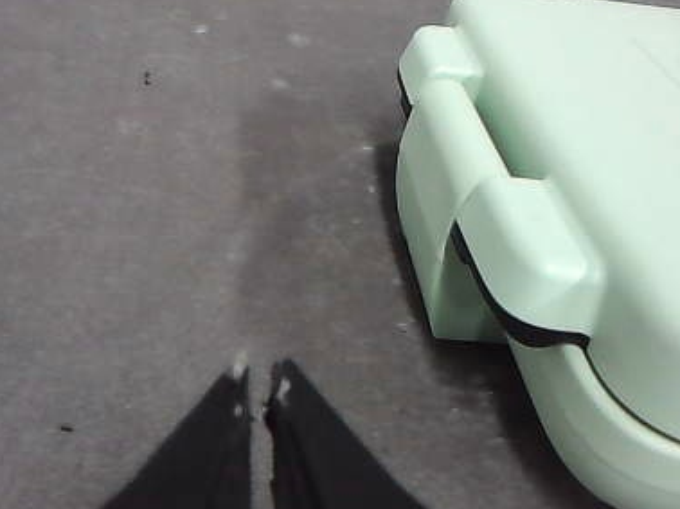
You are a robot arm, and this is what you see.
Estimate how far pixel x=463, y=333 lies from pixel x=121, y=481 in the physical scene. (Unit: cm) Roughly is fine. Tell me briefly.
The estimated distance from pixel x=463, y=333 to pixel x=121, y=481 is 13 cm.
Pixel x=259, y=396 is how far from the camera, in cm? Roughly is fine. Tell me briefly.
From the viewpoint of this photo, pixel x=259, y=396 is 28 cm away.
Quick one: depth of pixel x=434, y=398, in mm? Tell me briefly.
The z-distance from the camera to pixel x=434, y=398 is 295 mm.
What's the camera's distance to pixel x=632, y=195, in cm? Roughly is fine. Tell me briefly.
Looking through the camera, pixel x=632, y=195 is about 25 cm away.
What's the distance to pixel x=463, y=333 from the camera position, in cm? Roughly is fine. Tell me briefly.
In this image, the depth of pixel x=463, y=333 is roughly 31 cm.
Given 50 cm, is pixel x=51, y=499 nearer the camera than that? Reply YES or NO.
YES.
